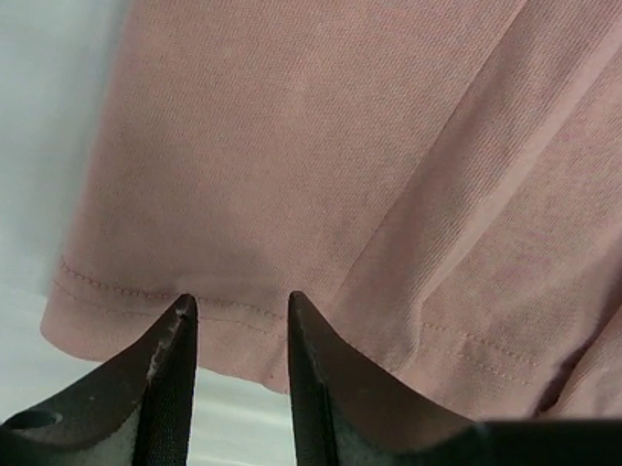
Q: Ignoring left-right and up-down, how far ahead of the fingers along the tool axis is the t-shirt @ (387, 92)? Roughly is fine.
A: 30 millimetres
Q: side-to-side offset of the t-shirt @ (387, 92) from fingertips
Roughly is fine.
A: Right 35 millimetres
